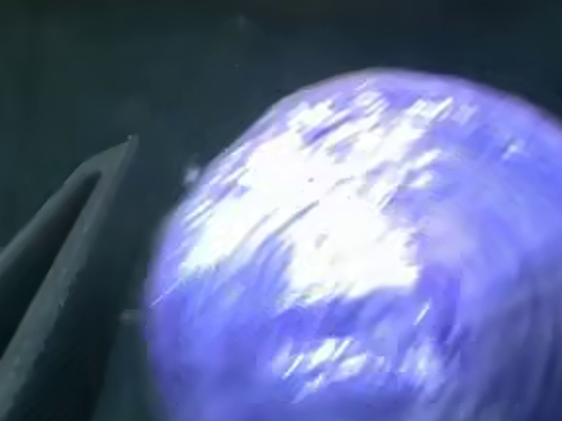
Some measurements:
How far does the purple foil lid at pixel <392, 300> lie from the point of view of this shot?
68 millimetres
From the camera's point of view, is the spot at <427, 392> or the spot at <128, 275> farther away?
The spot at <128, 275>
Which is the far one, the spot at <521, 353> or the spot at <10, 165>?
The spot at <10, 165>
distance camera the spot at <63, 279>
102 millimetres
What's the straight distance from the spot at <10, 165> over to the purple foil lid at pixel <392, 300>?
170 millimetres
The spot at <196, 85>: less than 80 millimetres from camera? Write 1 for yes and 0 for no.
0
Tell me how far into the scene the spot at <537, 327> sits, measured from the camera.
69 millimetres
